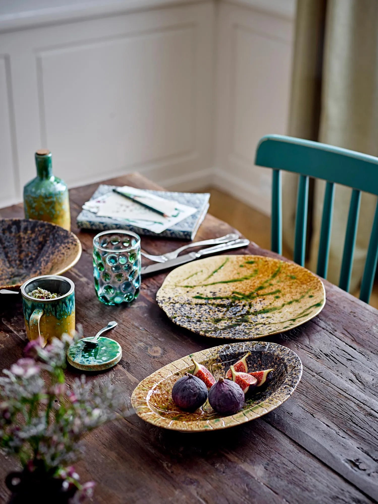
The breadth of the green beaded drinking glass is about 0.07 m.
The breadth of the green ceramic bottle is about 0.07 m.
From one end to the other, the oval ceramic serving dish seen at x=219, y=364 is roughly 0.23 m.
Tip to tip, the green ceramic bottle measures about 0.13 m.
